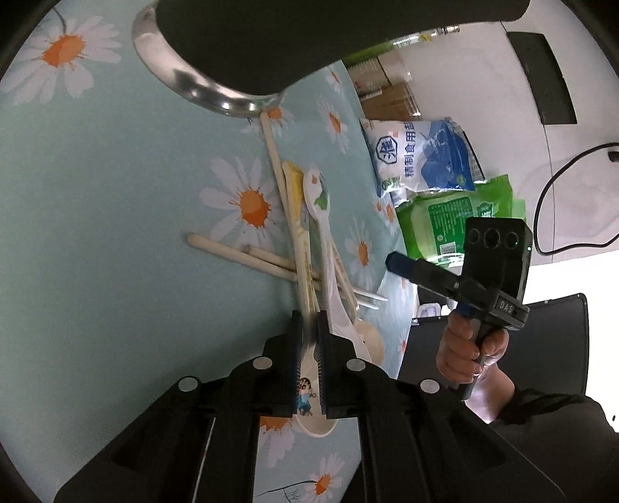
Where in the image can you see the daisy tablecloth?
(96,231)

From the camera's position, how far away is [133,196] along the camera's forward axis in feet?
0.211

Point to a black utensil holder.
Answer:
(270, 39)

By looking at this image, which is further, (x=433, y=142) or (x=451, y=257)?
(x=451, y=257)

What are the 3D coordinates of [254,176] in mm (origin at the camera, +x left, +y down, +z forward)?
(29, -43, 116)

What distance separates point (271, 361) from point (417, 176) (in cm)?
32.4

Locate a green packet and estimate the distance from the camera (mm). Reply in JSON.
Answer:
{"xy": [457, 216], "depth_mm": 320}

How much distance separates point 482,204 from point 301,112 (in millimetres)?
306

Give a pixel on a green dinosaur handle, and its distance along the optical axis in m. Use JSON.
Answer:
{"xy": [318, 201], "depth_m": 0.129}

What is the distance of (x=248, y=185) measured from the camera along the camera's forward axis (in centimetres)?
11.2

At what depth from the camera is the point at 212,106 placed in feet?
0.304

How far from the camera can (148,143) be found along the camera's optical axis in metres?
0.068

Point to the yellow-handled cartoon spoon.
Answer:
(305, 379)

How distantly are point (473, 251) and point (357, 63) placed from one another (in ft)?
0.992

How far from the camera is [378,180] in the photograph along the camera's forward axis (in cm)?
29.0

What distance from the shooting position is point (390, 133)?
267 millimetres

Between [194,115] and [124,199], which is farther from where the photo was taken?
[194,115]

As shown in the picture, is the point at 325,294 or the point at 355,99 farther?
the point at 355,99

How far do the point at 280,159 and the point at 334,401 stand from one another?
128 millimetres

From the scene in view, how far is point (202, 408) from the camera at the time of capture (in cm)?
5.7

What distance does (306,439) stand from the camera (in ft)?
0.395

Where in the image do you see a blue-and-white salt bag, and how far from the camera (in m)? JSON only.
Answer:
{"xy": [421, 154], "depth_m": 0.289}

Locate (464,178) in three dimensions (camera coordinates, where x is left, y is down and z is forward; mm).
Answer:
(-221, -116, 280)
